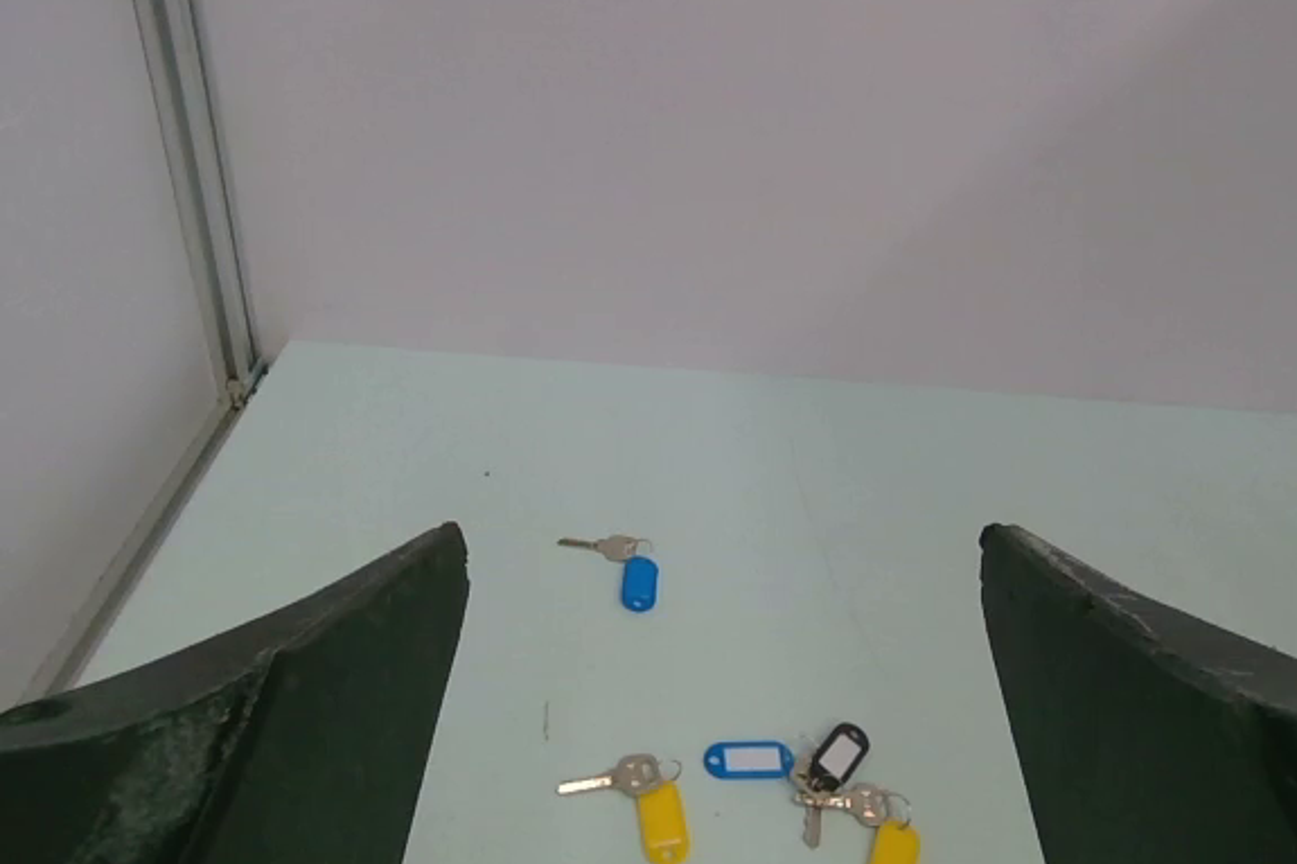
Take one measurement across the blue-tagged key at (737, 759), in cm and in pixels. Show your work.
Physical size ≈ 4.8 cm
Edge pixels: (704, 759), (792, 759)
Size in pixels = 792 - 704 = 88 px
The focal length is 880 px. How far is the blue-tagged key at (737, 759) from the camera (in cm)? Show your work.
Distance from the camera = focal length · physical size / size in pixels = 880 · 4.8 / 88 = 48.0 cm
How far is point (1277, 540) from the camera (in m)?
0.72
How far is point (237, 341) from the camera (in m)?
0.72
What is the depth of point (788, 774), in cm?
47.0
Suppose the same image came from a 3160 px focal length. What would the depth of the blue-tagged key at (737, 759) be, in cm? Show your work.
Distance from the camera = focal length · physical size / size in pixels = 3160 · 4.8 / 88 = 172.4 cm
